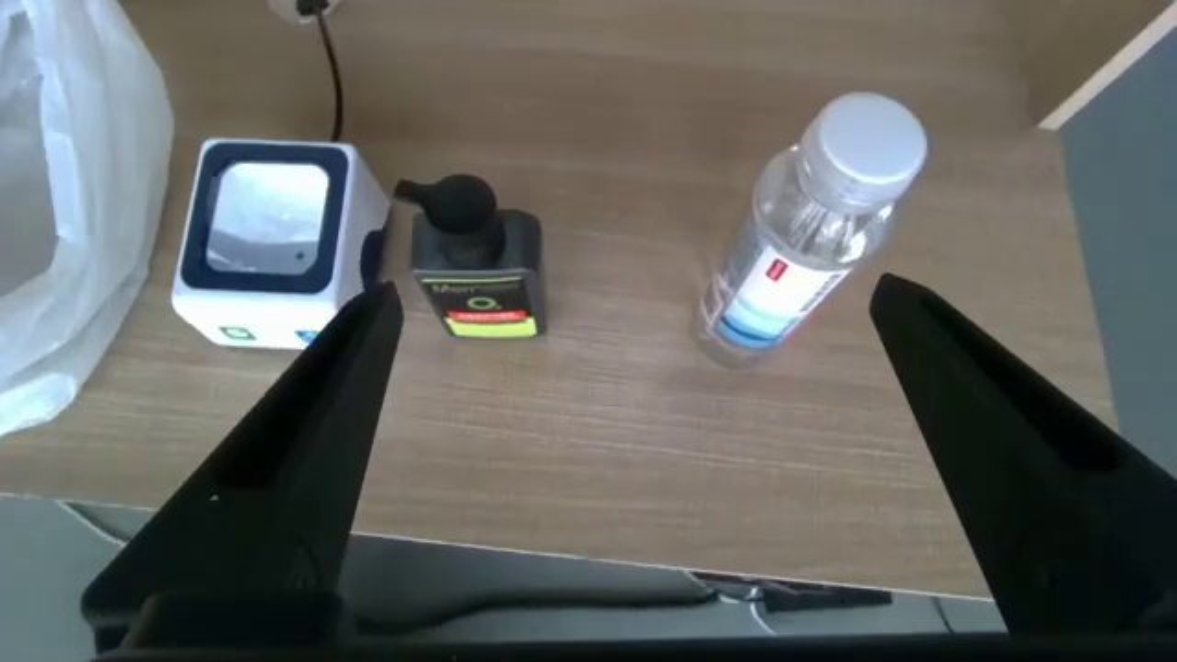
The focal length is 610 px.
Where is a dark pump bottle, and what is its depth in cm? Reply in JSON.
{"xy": [475, 239], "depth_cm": 26.9}
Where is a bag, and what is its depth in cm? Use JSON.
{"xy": [83, 98], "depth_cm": 32.8}
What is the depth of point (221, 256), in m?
0.34
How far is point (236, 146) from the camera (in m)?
0.35
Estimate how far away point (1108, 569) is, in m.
0.07
